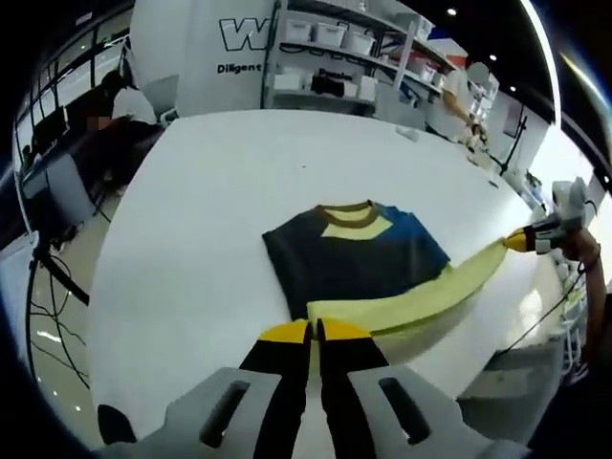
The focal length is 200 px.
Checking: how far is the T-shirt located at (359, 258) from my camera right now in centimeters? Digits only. 32.4
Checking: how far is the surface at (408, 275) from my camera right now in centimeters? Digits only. 31.4
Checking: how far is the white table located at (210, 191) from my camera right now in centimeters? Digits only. 39.1
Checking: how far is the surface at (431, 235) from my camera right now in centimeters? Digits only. 40.9
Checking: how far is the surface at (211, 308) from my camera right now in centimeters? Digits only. 23.6
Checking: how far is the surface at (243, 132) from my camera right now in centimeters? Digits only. 62.6
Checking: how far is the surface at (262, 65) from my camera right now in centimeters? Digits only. 179.6
